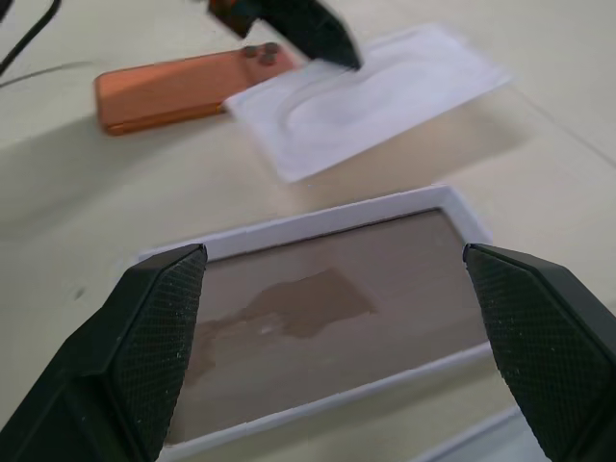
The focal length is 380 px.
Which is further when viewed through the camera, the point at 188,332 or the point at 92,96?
the point at 92,96

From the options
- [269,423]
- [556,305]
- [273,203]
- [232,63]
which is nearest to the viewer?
[556,305]

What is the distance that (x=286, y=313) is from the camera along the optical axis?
0.201 meters

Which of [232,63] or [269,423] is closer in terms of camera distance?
[269,423]

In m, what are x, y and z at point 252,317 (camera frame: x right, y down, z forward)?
(-0.027, 0.046, 0.200)

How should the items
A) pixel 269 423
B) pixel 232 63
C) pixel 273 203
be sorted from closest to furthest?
pixel 269 423, pixel 273 203, pixel 232 63

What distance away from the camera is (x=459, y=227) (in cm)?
23.5

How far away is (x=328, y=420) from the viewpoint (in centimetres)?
16.5

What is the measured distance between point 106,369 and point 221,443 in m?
0.125

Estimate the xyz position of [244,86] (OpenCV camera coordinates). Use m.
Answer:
(-0.047, -0.117, 0.305)

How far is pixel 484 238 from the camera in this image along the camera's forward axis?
227mm

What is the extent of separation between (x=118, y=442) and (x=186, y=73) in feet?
1.054

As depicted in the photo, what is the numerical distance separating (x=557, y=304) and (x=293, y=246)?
169 mm

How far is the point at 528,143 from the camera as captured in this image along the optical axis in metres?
0.286

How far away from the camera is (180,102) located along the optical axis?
299 mm

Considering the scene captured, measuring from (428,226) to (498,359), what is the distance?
15.8 centimetres

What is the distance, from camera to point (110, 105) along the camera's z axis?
29.9 centimetres

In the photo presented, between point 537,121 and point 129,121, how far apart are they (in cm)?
32.1

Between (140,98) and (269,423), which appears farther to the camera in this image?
(140,98)

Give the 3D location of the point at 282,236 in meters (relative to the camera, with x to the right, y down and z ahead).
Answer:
(-0.012, 0.003, 0.228)

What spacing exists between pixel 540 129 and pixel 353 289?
0.213m

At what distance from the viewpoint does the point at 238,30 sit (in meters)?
0.254

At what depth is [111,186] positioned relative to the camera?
0.266m
